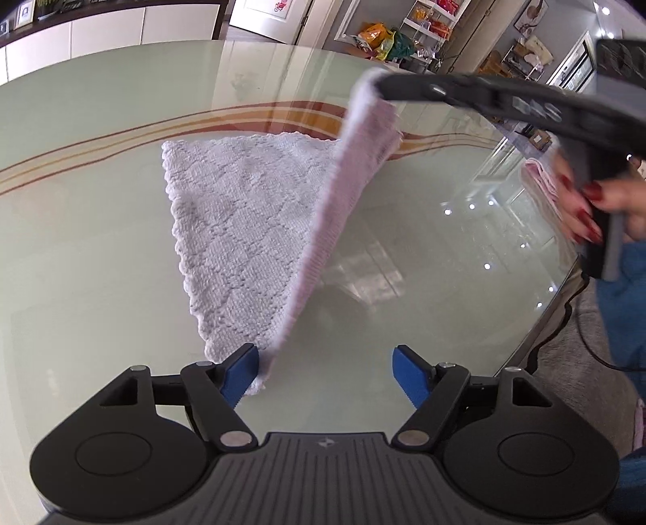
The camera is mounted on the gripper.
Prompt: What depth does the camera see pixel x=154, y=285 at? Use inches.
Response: Pixel x=154, y=285 sits about 5.9 in away.

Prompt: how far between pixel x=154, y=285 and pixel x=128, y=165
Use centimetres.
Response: About 11.2 cm apart.

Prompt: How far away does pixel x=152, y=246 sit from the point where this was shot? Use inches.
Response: The camera is 6.4 in from pixel x=152, y=246.

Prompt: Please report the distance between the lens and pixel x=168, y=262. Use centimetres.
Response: It's 16.2 cm away.

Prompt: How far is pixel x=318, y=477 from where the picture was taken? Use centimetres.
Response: 5.0 cm, roughly.

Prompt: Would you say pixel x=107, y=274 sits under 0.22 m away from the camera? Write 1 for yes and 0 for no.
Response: 1

